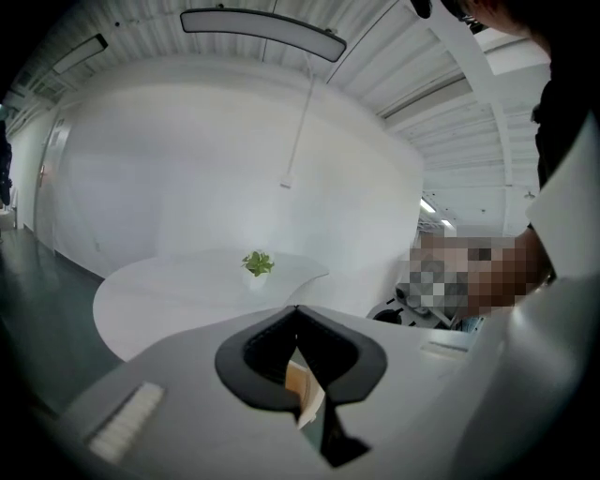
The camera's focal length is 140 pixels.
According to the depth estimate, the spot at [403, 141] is 1.48 metres from the camera.
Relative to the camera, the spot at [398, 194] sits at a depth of 1.53 metres.
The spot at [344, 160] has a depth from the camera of 1.24 metres.
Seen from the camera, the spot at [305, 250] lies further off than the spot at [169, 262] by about 0.79 metres.
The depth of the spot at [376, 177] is 1.39 metres.
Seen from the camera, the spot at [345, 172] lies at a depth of 1.26 metres.
